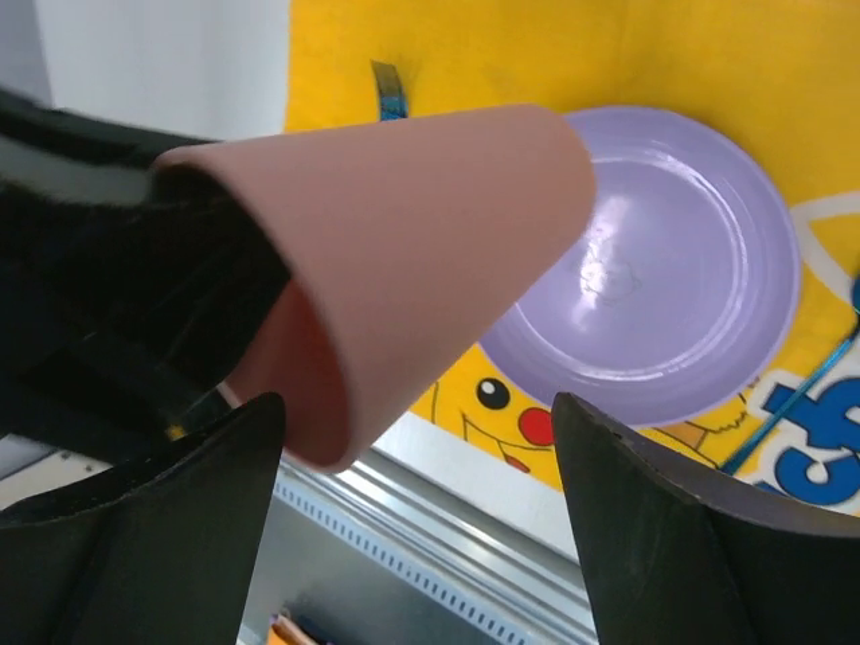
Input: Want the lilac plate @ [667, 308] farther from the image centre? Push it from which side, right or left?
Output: left
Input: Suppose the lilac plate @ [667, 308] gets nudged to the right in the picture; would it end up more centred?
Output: no
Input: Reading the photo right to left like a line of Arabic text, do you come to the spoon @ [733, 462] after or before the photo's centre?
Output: before
